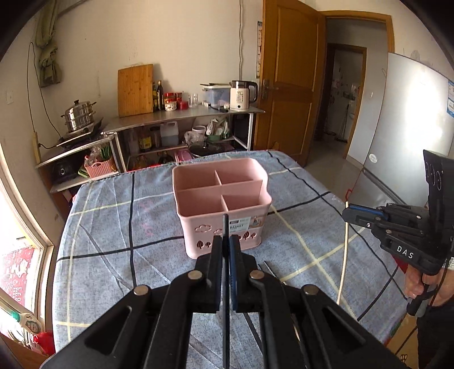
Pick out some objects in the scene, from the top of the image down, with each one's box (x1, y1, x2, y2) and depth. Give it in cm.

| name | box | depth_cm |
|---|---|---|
| wooden cutting board | [117, 64, 153, 117] | 112.0 |
| white electric kettle | [230, 80, 258, 111] | 113.5 |
| dark glass bottle | [157, 80, 165, 110] | 120.4 |
| clear plastic container | [203, 85, 230, 108] | 125.9 |
| clear plastic container | [160, 121, 179, 147] | 136.7 |
| pink plastic basket | [84, 156, 117, 178] | 97.8 |
| pink plastic basket | [173, 158, 272, 259] | 27.4 |

